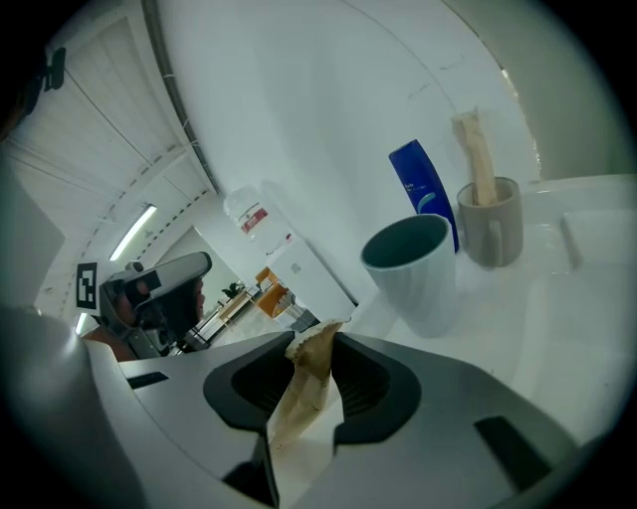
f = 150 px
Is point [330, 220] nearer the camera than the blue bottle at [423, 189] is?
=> no
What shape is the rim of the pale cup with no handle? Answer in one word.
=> Round
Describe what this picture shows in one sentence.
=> A gripper holds a beige object near a white surface with a pale cup, a blue bottle and a grey mug that has another beige object standing in it.
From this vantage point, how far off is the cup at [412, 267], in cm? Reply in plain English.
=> The z-distance from the camera to the cup at [412, 267] is 8.9 centimetres.
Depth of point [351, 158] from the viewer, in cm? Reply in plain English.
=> The estimated depth of point [351, 158] from the camera is 32.8 centimetres.
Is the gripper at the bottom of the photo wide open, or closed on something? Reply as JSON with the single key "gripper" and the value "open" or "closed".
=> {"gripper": "closed"}
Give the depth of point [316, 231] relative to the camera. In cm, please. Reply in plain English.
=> The camera is separated from point [316, 231] by 79.5 centimetres.
